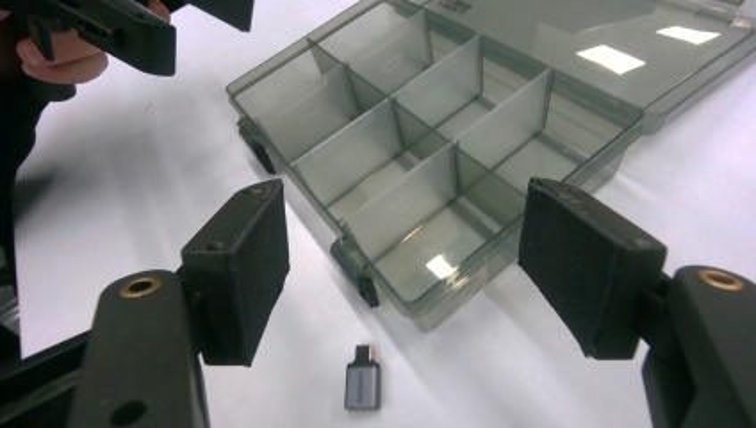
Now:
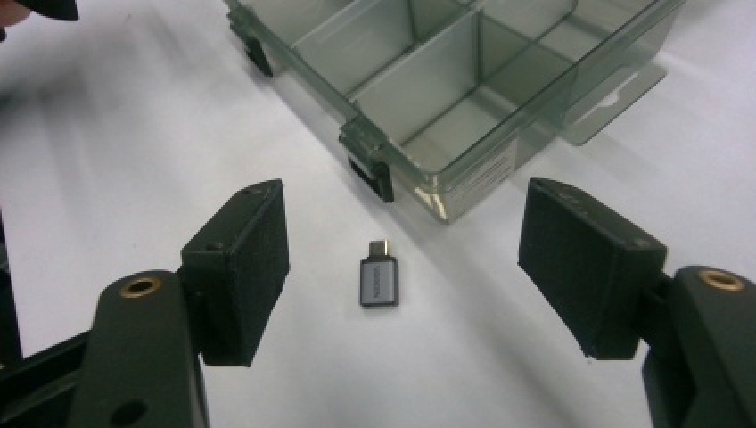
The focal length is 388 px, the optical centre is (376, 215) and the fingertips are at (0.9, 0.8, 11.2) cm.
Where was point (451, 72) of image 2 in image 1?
[433, 187]
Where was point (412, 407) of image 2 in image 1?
out of view
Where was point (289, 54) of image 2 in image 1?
[289, 170]
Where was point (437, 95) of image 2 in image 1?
[421, 206]
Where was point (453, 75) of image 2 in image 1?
[435, 189]
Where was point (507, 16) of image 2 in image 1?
[481, 142]
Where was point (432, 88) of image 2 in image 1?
[416, 201]
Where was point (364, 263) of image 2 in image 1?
[350, 367]
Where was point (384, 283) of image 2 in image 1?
[368, 388]
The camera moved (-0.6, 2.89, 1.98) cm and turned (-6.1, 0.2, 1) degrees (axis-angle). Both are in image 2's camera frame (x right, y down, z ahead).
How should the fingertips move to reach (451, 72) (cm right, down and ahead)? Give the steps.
In image 1: (433, 187)
Lens distortion: small
With the camera's turn undone = (433, 187) rotated by (6.1, -0.2, -1) degrees = (432, 144)
Disparity in y = 144 - 72 = 72 px
Pixels from centre = 144 - 215 = -71 px
Depth = (focal length * move down - pixels from centre * move ahead) / disparity = (388 * 2.89 - (-71) * 1.98) / 72 = (1121.32 - (-140.58)) / 72 = 1261.9 / 72 = 17.5 cm
Right of the camera = (x - centre x) * depth / focal length = (451 - 376) * 17.5 / 388 = 3.4 cm
Down from the camera = (y - centre y) * depth / focal length = (72 - 215) * 17.5 / 388 = -6.4 cm
From the fingertips = (right, down, depth) - fingertips = (3.4, -6.4, 17.5) - (0.9, 0.8, 11.2) = (2.5, -7.2, 6.3) cm
Would closing now pinch that exact spot? no
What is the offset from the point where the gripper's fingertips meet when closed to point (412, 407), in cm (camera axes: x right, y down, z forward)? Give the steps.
In image 1: out of view, so can't triangulate
Depth by eye ~ 13.2 cm
Right of the camera = (x - centre x) * depth / focal length = (412 - 376) * 13.2 / 388 = 1.2 cm
Down from the camera = (y - centre y) * depth / focal length = (407 - 215) * 13.2 / 388 = 6.5 cm
From the fingertips = (right, down, depth) - fingertips = (1.2, 6.5, 13.2) - (0.9, 0.8, 11.2) = (0.3, 5.7, 2.0) cm
Would closing now pinch that exact spot? no
